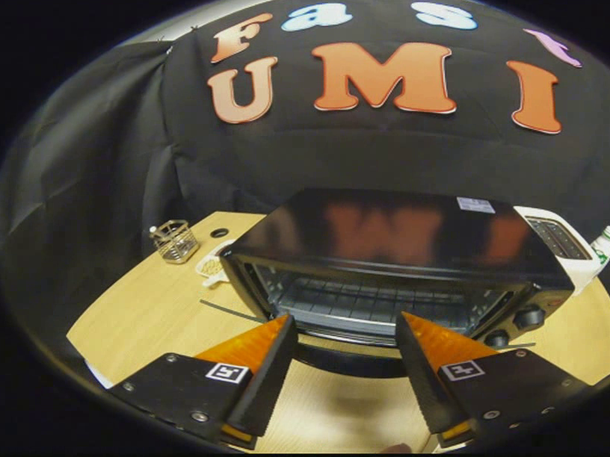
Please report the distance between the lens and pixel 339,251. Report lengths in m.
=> About 0.237 metres
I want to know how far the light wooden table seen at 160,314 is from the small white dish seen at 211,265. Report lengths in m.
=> About 0.204 metres
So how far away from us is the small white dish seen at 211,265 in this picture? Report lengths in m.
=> About 0.598 metres
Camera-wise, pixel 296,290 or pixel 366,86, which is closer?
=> Pixel 296,290
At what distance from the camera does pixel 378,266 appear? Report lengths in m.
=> About 0.206 metres
